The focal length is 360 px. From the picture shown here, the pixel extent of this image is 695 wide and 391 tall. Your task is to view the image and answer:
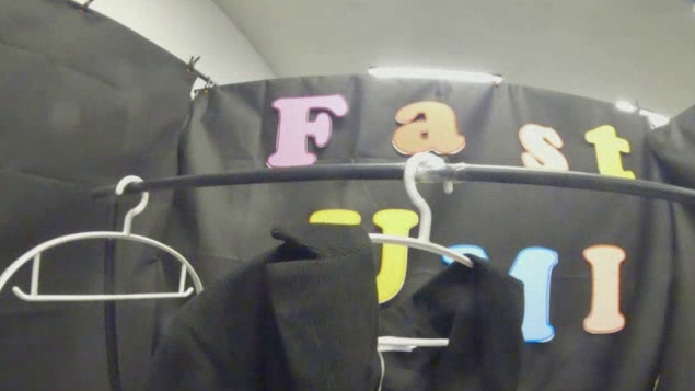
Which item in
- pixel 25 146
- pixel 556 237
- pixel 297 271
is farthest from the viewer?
pixel 556 237

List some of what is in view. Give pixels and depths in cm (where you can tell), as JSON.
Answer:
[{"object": "empty white hanger", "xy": [93, 267]}, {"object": "black jacket", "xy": [290, 377], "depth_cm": 19.2}, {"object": "dark rail", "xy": [575, 182], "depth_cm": 31.7}]

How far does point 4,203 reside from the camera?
61.2 centimetres

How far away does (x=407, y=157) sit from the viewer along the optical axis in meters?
1.259

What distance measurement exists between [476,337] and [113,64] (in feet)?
5.002

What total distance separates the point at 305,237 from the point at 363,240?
0.158 ft

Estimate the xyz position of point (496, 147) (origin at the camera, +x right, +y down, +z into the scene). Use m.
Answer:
(0.552, -0.222, 1.213)

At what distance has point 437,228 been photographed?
112.8 cm

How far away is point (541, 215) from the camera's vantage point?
108.8cm

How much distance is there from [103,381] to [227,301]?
1079 millimetres

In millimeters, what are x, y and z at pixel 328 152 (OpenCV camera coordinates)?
(-66, -185, 1318)

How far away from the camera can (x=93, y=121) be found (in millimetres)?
987

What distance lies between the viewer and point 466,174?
359mm

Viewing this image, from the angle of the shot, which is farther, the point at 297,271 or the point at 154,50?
the point at 154,50

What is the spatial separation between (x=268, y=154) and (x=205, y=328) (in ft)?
3.992

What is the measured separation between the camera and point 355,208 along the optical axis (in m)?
1.183

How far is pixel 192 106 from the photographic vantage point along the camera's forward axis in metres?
1.563

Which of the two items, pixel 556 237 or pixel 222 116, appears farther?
pixel 222 116
